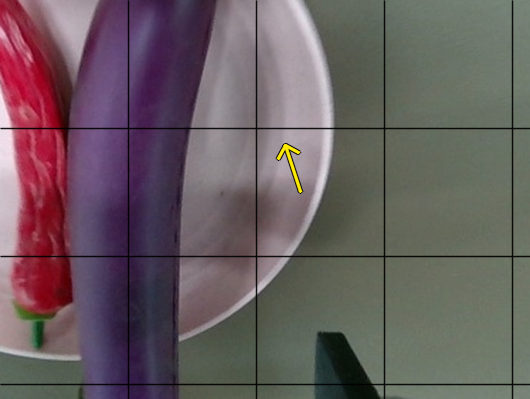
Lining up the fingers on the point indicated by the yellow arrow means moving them 5cm right and 5cm up.
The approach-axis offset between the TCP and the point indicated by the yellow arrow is 4cm.
